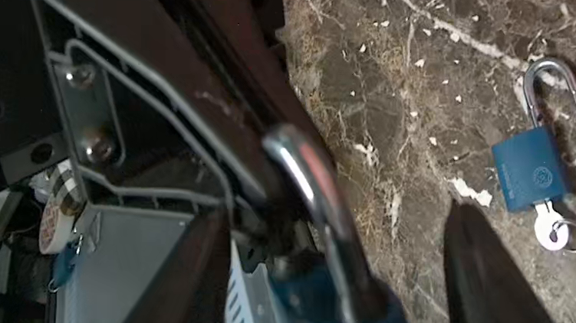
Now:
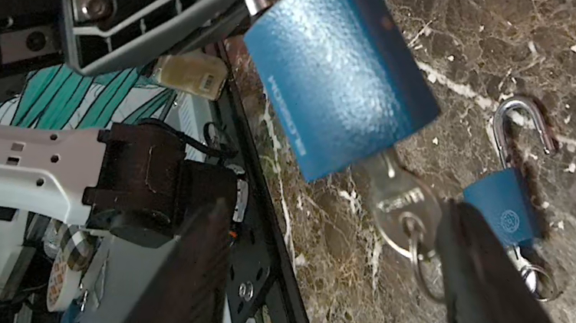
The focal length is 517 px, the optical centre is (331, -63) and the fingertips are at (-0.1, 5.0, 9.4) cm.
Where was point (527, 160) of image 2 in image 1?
[557, 119]
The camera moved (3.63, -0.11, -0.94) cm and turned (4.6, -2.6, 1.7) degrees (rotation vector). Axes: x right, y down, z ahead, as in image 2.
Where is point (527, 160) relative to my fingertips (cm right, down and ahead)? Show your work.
Match in image 1: (557, 119)
Lens distortion: small
With the camera's turn undone = (557, 119) rotated by (-4.6, 2.6, -1.7) degrees = (600, 164)
Shift in x = 600 - 527 = 73 px
Pixels from centre = 600 - 331 = 269 px
Depth = (focal length × move right - pixels from centre × move ahead) / shift = (517 × 3.63 - 269 × (-0.94)) / 73 = (1876.71 - (-252.86)) / 73 = 2129.57 / 73 = 29.2 cm
Right of the camera ≈ 11.1 cm
Down from the camera ≈ 11.8 cm
From the fingertips = (right, down, depth) - fingertips = (11.1, 11.8, 29.2) - (-0.1, 5.0, 9.4) = (11.2, 6.8, 19.8) cm
Would closing now pinch that exact spot? no
